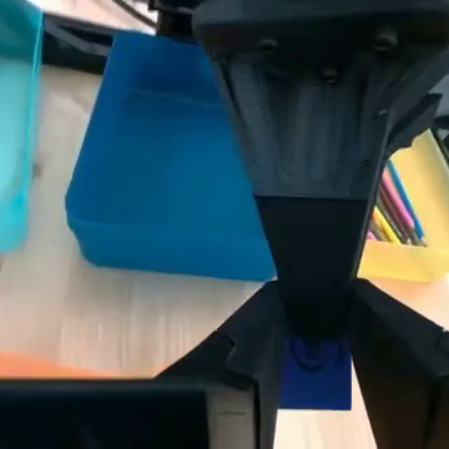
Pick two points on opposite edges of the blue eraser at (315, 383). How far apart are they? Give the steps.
Real size ~ 1.7 cm
Endpoints: (315, 408), (317, 342)
Size in pixels = sqrt((317 - 315)**2 + (408 - 342)**2) = 66 px
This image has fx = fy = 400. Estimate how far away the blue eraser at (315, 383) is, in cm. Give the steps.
Distance = focal length * real size / size in pixels = 400 * 1.7 / 66 = 10.3 cm
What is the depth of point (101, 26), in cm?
46.4
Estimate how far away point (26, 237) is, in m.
0.318
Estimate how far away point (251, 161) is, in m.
0.093
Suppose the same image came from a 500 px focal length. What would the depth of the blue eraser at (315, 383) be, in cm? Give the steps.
Distance = focal length * real size / size in pixels = 500 * 1.7 / 66 = 12.9 cm
